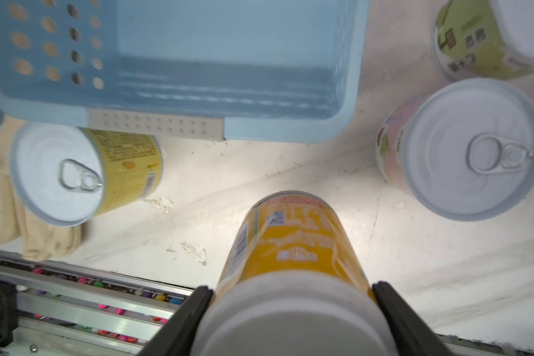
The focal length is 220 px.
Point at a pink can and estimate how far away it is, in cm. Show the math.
Position in the image: (466, 150)
Edges: (437, 90), (489, 218)
Size in pixels = √((489 - 437)² + (218 - 90)²) = 138 px
True size ≈ 7.6 cm
Distance from the camera = focal length · true size / size in pixels = 220 · 7.6 / 138 = 12.1 cm
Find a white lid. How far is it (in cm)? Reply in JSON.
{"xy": [294, 326], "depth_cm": 6.0}
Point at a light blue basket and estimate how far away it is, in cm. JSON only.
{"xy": [269, 133], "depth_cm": 11.4}
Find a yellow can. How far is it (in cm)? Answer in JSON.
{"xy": [78, 174], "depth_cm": 15.9}
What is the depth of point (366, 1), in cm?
10.2
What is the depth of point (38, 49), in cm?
14.1
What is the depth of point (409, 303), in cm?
20.6
